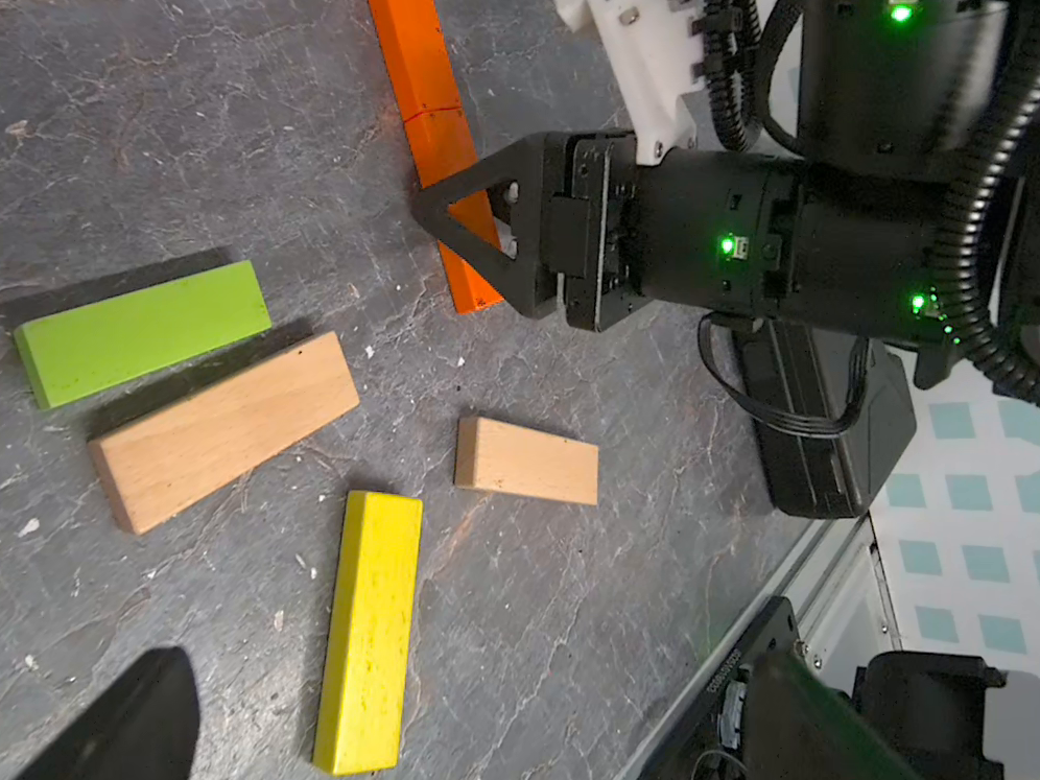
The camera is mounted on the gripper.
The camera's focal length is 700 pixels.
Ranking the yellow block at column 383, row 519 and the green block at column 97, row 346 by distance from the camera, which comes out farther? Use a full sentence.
In terms of distance to the camera, between the yellow block at column 383, row 519 and the green block at column 97, row 346 the larger belongs to the yellow block.
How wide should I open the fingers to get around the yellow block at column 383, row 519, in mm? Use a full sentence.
A grasp on the yellow block at column 383, row 519 requires a jaw opening of about 30 mm.
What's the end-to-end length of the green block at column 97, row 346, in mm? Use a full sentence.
The physical length of the green block at column 97, row 346 comes to roughly 75 mm.
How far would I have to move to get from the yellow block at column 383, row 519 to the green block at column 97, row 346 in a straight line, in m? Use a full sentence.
The distance separating the yellow block at column 383, row 519 and the green block at column 97, row 346 is roughly 0.120 m.
